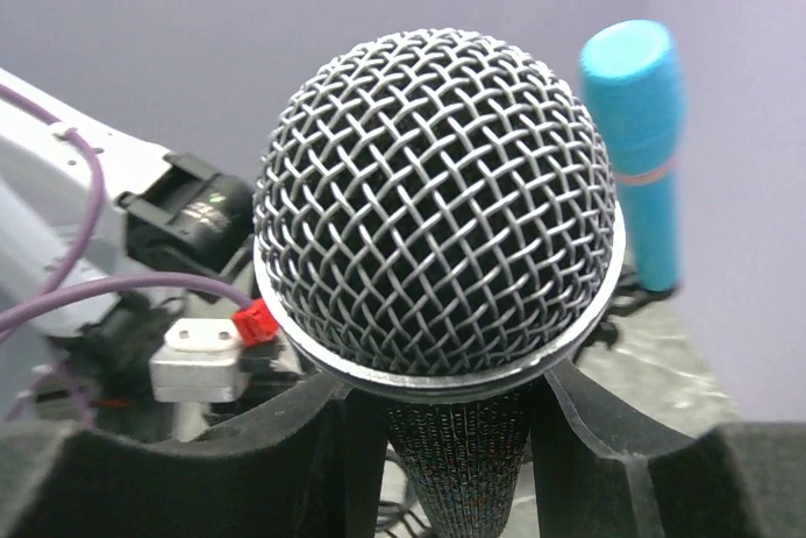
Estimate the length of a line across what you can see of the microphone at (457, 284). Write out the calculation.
Physical span ≈ 5.9 cm
Edge pixels: (256, 188), (581, 343)
Apparent span = √((581 - 256)² + (343 - 188)²) = 360 px
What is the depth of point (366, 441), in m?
0.102
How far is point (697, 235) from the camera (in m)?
0.740
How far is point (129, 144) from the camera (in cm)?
33.8
